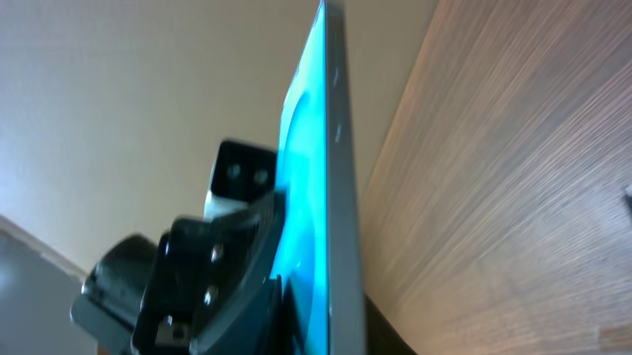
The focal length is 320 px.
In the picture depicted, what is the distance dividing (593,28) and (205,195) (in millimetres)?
639

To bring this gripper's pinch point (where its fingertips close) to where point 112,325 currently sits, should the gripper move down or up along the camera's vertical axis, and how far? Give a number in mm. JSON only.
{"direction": "down", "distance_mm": 71}

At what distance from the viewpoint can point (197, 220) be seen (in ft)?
0.575

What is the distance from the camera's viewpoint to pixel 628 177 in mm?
210

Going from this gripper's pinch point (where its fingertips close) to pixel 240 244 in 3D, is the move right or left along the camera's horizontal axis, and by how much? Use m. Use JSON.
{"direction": "left", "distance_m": 0.034}

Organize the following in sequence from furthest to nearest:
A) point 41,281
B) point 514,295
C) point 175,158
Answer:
point 41,281 → point 175,158 → point 514,295

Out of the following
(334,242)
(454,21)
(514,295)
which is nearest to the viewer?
(334,242)

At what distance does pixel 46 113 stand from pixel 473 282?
0.608m

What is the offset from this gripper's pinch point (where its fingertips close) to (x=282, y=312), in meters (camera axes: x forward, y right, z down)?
(-0.006, -0.008, 0.003)

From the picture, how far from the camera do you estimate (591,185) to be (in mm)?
234

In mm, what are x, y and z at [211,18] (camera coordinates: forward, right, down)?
(368, -117, -183)

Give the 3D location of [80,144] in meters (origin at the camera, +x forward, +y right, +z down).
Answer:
(0.497, -0.364, -0.051)

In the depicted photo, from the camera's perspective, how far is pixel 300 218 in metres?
0.095

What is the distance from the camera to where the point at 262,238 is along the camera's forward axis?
120 millimetres

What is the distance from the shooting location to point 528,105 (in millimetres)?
281

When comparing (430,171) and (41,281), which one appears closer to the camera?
(430,171)

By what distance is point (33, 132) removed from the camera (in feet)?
1.519

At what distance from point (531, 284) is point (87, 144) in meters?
0.615

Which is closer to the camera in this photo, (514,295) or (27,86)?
(514,295)

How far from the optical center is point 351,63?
458 millimetres

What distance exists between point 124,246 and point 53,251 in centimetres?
74.5

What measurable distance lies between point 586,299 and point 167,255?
30.6cm

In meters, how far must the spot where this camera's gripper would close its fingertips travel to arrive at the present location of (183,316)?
0.092

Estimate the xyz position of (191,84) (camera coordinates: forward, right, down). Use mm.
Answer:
(438, -167, -127)

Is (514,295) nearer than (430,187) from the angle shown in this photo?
Yes

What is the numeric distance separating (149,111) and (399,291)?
551 millimetres

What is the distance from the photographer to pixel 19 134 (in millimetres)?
463
